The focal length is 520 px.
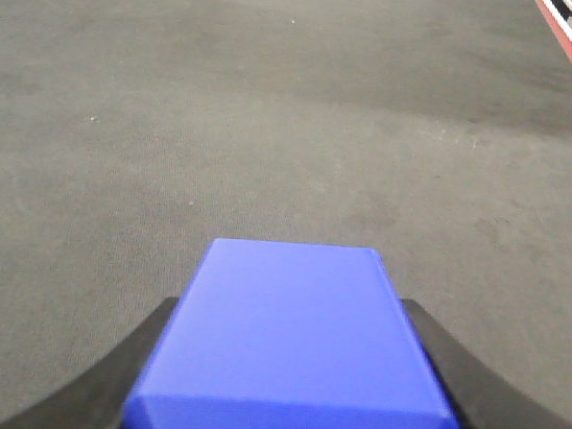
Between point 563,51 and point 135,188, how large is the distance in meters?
0.768

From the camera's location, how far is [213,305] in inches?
4.05

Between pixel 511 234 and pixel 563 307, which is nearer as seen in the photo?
pixel 563 307

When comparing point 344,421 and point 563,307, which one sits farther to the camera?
point 563,307

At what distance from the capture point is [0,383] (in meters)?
0.330

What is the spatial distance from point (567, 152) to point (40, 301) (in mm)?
579

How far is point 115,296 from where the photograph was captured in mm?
390

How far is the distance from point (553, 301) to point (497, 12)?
30.59 inches

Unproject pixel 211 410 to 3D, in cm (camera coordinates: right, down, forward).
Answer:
(-1.1, 2.9, 7.8)

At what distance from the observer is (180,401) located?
3.09 inches

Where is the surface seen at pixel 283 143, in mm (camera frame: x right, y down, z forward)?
(-3, -80, 575)

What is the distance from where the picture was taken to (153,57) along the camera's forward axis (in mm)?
710

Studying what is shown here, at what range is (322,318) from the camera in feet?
0.329

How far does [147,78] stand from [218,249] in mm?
591

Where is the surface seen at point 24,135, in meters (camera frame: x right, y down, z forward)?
(-0.270, -0.082, 0.539)

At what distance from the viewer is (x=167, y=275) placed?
41.0 centimetres

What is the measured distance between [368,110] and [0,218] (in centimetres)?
42.9

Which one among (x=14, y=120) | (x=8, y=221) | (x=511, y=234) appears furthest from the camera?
(x=14, y=120)

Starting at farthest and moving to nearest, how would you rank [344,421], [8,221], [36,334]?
[8,221]
[36,334]
[344,421]

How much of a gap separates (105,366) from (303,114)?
22.06 inches

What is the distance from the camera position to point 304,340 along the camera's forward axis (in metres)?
0.094

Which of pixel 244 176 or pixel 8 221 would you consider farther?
pixel 244 176

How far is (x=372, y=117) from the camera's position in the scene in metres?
0.642
